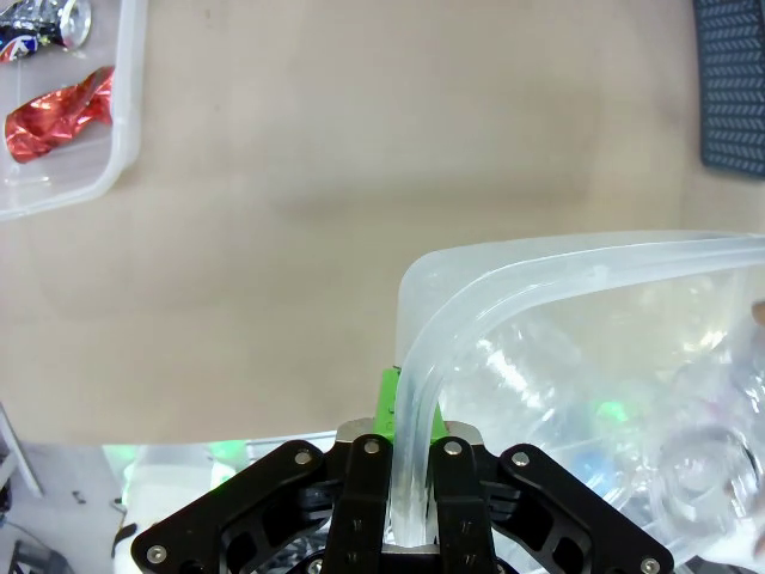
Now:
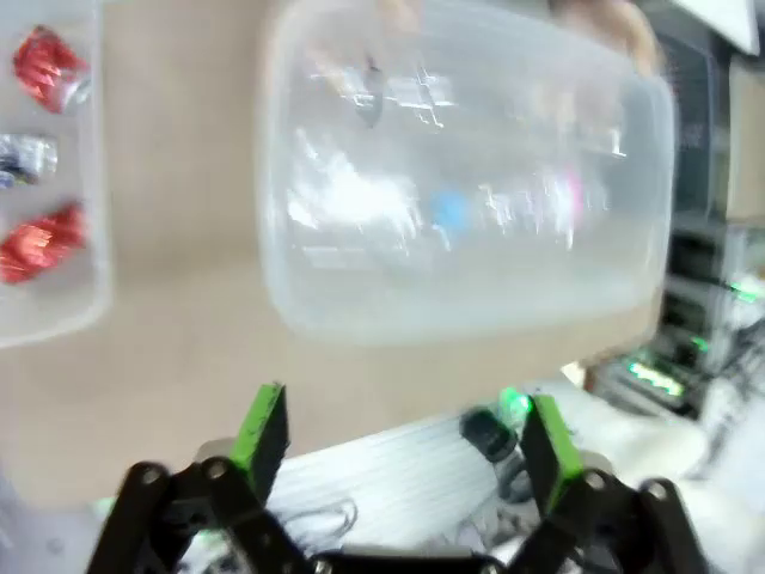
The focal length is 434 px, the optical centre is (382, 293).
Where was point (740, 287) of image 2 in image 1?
out of view
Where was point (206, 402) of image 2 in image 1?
[238, 341]
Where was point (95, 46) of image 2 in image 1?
out of view
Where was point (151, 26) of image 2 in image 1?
out of view
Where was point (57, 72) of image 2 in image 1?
out of view
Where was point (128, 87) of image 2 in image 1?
out of view
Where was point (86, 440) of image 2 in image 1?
[88, 370]
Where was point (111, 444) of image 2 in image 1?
[117, 378]
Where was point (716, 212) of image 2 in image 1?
out of view
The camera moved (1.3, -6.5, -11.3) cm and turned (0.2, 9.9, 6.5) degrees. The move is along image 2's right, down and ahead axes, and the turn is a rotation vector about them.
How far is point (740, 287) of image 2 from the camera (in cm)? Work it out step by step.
In image 1: out of view, so can't triangulate
Depth ≈ 124.7 cm
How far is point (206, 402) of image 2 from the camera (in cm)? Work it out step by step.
In image 1: (238, 341)
Lens distortion: too large to triangulate
Depth ≈ 49.0 cm
